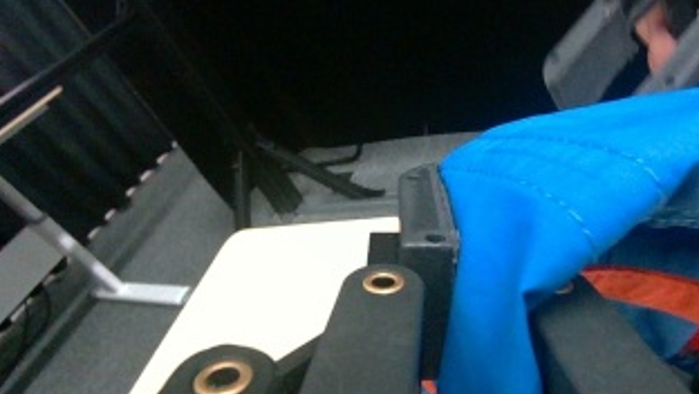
Let me know the depth of point (36,236).
1.63 meters

Estimate the distance that separates point (36,236) and point (133,218).
0.63 meters

Compare point (240,137) with point (570,345): which one is closer to the camera?
point (570,345)

Please estimate how far point (36,379) lies from point (570,345).
2.00 meters

Estimate depth: point (133,218).
2.25 meters

Give me the range from the camera to point (126,354).
1.56 meters

how far past point (626,341) is point (36,379), depth-wise
1.61 meters

Give an estimate of the distance between point (626,341) and point (240,137).
1.52 meters

